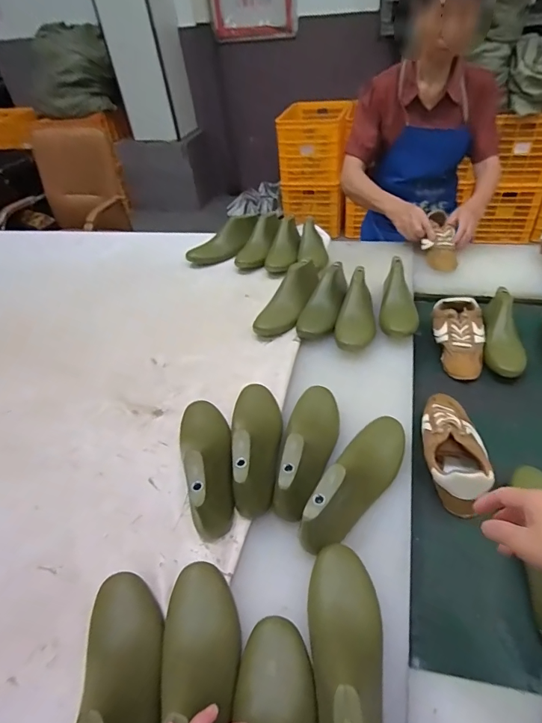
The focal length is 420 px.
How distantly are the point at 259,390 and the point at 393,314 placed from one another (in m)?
0.348

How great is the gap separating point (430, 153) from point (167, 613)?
1381mm

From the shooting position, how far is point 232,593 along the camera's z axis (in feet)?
1.653

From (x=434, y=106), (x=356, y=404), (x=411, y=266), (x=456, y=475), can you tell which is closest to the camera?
(x=456, y=475)

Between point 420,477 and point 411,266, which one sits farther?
point 411,266

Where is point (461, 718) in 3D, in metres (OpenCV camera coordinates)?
(0.195, 0.364, 0.379)

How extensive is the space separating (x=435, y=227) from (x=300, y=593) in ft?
3.248

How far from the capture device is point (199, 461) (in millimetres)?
572

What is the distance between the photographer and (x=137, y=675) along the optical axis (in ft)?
1.308

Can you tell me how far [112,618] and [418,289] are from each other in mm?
960

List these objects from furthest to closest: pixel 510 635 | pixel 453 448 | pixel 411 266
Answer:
pixel 411 266, pixel 453 448, pixel 510 635

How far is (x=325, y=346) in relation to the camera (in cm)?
85.8

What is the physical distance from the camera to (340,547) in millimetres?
490

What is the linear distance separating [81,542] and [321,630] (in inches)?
14.22

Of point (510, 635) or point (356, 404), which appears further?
point (356, 404)

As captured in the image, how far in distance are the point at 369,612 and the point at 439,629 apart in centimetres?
13.6

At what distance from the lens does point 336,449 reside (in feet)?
2.136

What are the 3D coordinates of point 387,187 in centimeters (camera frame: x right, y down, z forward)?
(38.1, -54.7, 139.3)

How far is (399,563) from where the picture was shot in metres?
0.507

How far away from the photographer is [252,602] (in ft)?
1.629

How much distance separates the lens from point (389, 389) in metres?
0.751

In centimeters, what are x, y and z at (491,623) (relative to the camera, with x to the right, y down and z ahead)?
(28.2, 33.4, 48.6)

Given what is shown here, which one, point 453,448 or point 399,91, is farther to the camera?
point 399,91
